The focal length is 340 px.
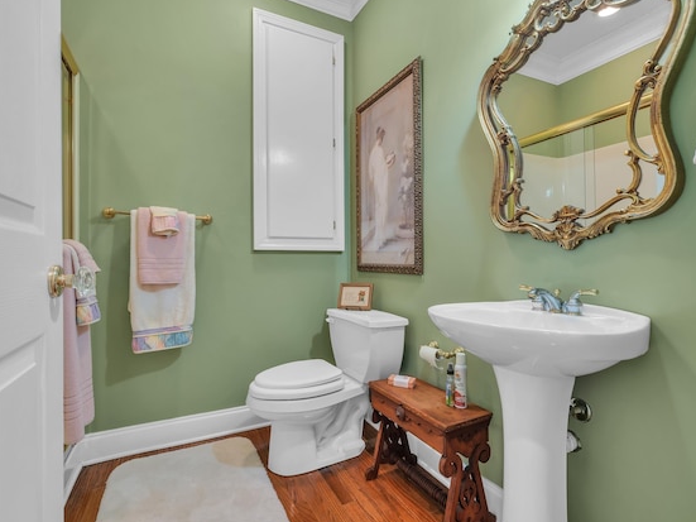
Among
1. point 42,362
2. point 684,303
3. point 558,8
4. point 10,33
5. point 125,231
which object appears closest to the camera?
point 10,33

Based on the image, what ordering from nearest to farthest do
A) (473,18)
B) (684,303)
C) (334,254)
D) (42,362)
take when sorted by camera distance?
(42,362), (684,303), (473,18), (334,254)

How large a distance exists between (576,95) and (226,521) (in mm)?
1957

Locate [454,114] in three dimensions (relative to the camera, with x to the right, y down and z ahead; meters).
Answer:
(0.47, -0.65, 1.55)

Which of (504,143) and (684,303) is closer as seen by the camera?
(684,303)

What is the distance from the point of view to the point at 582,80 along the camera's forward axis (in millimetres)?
1129

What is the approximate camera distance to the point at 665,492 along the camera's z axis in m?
0.92

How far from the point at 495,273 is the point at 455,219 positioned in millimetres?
316

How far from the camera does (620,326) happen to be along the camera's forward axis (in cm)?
88

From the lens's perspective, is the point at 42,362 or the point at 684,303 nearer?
the point at 42,362

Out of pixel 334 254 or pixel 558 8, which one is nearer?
pixel 558 8

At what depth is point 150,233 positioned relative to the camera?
1717 mm

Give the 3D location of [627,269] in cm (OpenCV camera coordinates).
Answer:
(79, 3, 99)

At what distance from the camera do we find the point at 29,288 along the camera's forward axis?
546mm

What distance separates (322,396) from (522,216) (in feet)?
3.71

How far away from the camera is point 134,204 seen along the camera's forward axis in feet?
5.87

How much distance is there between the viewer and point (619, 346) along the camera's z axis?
82 centimetres

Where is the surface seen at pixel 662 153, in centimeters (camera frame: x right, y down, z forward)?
(81, -28, 91)

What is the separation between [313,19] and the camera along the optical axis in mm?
2260

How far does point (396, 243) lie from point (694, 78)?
4.03 ft

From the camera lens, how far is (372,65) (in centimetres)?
216

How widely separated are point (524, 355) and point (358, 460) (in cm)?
118

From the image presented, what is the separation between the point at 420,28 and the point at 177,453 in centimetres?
250
